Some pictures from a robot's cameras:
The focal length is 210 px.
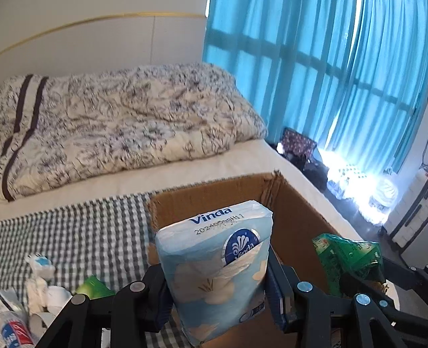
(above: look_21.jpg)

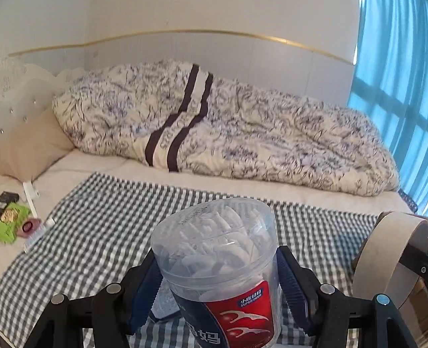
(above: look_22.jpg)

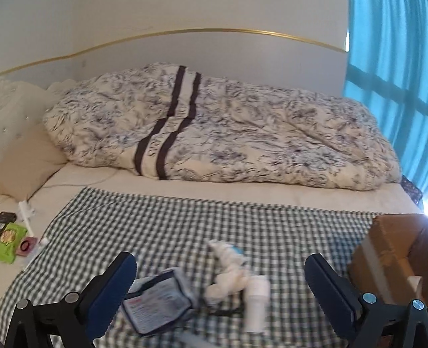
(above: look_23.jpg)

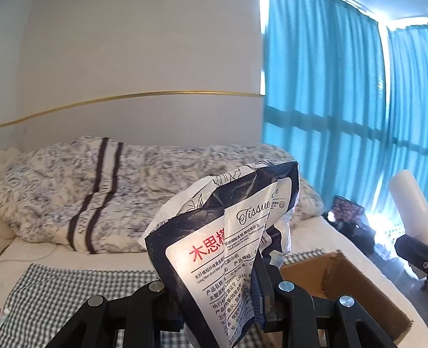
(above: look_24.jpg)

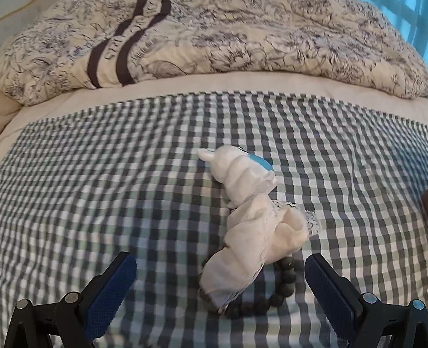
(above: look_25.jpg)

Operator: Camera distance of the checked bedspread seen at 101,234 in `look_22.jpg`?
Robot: I'd estimate 400mm.
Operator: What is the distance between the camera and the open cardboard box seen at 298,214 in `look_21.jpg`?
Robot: Depth: 313mm.
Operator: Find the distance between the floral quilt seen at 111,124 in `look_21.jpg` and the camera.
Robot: That's 677mm.
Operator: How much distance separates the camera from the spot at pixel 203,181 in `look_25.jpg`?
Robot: Close to 213mm.
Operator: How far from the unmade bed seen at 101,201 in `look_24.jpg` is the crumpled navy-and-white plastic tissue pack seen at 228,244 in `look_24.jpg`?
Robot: Somewhere around 900mm.
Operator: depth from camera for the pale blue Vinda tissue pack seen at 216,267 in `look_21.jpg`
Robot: I'd estimate 74mm.
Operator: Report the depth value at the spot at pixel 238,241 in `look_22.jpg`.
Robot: The camera is 88mm from the spot at pixel 238,241 in `look_22.jpg`.
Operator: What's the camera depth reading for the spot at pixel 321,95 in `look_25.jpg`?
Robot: Roughly 332mm.
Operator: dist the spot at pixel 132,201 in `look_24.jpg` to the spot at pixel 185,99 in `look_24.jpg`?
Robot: I'd say 787mm.
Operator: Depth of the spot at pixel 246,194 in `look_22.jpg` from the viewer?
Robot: Its depth is about 589mm.
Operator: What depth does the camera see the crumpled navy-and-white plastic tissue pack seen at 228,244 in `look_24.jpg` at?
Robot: Somewhere near 88mm.
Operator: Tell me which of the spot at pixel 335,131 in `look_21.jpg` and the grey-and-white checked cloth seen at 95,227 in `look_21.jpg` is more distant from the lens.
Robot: The spot at pixel 335,131 in `look_21.jpg` is the more distant one.
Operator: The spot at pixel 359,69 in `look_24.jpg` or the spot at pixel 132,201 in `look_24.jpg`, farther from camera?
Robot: The spot at pixel 359,69 in `look_24.jpg`, I'd say.
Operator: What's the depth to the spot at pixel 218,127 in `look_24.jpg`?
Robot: Approximately 1413mm.
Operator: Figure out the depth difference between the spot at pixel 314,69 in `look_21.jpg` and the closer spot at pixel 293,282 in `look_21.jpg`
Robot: Around 1540mm, I think.
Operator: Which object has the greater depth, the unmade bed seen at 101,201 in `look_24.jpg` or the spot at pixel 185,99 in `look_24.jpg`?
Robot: The farther one is the spot at pixel 185,99 in `look_24.jpg`.
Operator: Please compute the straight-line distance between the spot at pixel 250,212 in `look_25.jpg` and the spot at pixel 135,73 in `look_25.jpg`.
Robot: Roughly 415mm.
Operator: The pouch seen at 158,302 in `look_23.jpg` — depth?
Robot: 268mm or so.
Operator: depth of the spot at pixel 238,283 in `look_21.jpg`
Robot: Close to 81mm.
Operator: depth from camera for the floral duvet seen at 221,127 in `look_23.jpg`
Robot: Around 859mm.
